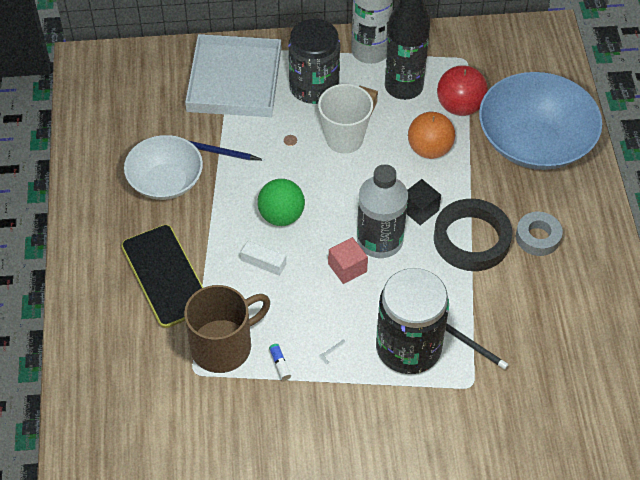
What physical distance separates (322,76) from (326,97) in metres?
0.045

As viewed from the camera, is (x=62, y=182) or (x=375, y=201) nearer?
(x=375, y=201)

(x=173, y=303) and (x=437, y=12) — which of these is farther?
(x=437, y=12)

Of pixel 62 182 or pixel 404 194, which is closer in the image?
pixel 404 194

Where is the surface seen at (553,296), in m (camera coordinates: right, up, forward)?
(0.318, -0.077, 1.704)

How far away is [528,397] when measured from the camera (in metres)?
1.616

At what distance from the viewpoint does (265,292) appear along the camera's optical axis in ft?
5.594

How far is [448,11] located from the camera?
2.203 m

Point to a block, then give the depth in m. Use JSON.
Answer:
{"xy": [422, 202], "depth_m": 1.744}

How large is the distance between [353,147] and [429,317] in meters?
0.389

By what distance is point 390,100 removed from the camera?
74.87 inches

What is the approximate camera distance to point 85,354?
1650mm

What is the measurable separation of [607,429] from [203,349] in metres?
0.524

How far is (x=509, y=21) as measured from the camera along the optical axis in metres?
1.998

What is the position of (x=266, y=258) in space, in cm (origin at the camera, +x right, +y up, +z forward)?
(-7.3, -2.5, 170.9)

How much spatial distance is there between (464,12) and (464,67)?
38.9 centimetres

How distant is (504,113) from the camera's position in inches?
73.53

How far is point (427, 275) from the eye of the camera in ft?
5.135
